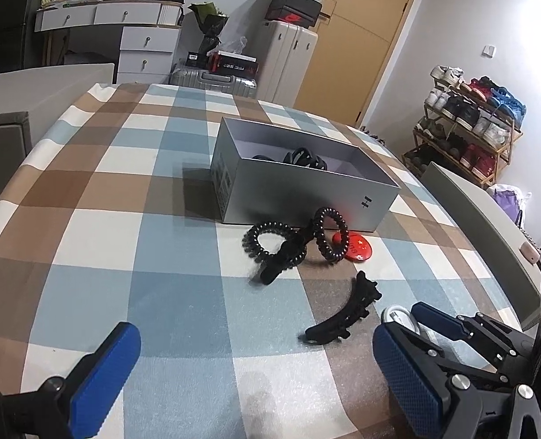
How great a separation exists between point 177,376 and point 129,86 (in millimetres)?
577

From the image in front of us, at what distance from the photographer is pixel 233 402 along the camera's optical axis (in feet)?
0.402

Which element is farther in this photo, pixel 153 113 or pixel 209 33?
pixel 209 33

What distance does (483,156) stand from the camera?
3.789ft

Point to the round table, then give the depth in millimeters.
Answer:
[87,229], 180 millimeters

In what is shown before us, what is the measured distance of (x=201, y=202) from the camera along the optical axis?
251mm

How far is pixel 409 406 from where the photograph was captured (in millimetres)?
65

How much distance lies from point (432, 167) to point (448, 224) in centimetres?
20.6

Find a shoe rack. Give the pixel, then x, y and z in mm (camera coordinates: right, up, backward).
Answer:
(474, 122), at (1168, 588, -1175)

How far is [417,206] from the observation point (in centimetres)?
43.5

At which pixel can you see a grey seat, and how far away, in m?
[474, 216], 0.455 m

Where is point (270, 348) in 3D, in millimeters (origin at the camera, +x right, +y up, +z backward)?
(1, -80, -157)

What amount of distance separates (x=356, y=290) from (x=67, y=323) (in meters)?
0.213

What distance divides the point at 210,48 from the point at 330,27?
1009mm

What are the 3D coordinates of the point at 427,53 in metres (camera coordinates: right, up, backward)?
(1.326, 1.435, -1.716)

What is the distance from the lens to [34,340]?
0.102 metres

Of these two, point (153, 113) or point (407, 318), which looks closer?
point (407, 318)

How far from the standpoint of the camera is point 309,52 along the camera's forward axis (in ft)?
4.914

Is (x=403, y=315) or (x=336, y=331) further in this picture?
(x=403, y=315)

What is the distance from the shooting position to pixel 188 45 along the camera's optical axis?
5.378ft
